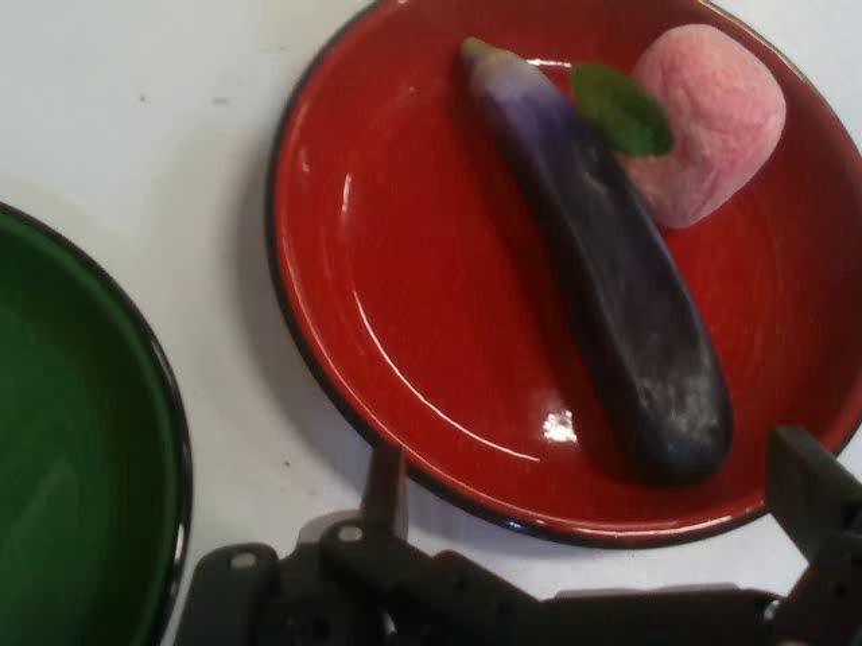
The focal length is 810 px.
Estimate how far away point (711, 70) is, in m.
0.300
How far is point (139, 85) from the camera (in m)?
0.334
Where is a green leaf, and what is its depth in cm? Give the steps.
Pixel: (614, 104)
Edge pixels: (575, 64), (664, 154)
Size in the image = sqrt((664 - 575)^2 + (154 - 64)^2) = 127 px
Actual size: about 5.3 cm
Distance from the camera = focal length * actual size / size in the image = 810 * 5.3 / 127 = 33.8 cm
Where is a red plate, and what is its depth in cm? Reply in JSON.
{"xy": [418, 290], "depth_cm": 32.0}
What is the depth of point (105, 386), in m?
0.276
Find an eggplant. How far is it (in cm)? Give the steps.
Pixel: (641, 337)
Edge pixels: (525, 62), (701, 478)
Size in the image = sqrt((701 - 525)^2 + (478 - 62)^2) = 452 px
Actual size: about 17.8 cm
Distance from the camera = focal length * actual size / size in the image = 810 * 17.8 / 452 = 31.9 cm
